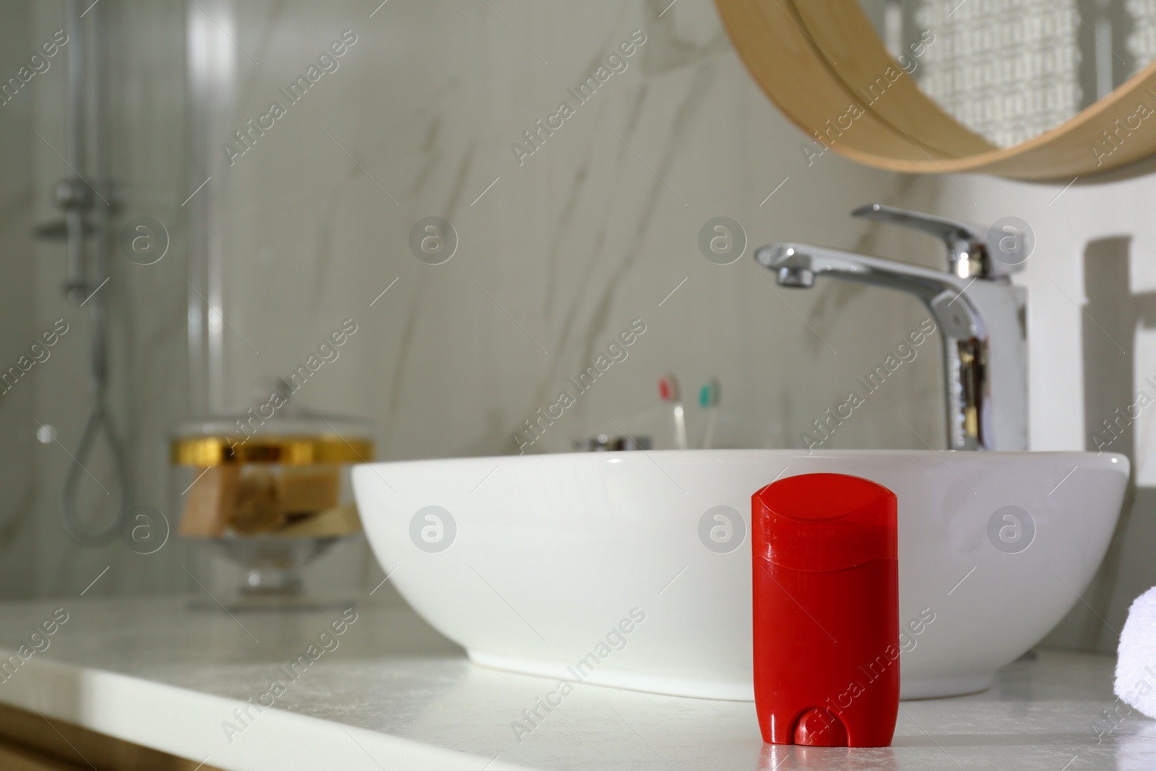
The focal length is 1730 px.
Please determine how far apart the faucet handle seen at (951, 236) and the chrome faucet seen at (956, 314) are. In millimetres, please.
Approximately 48 mm.
Please determine how far apart the glass jar seen at (266, 502) and the red plastic container seen at (826, 610) are. In millimetres, please.
Approximately 708 mm.
Please determine how far apart the white ceramic sink seen at (689, 595) and the gold jar lid seen at (269, 451) are. In millimetres, please.
Approximately 604 mm.
Please determine how far apart the point at (279, 299) and the point at (867, 509) are. In millimetres, please.
Approximately 1062 mm.
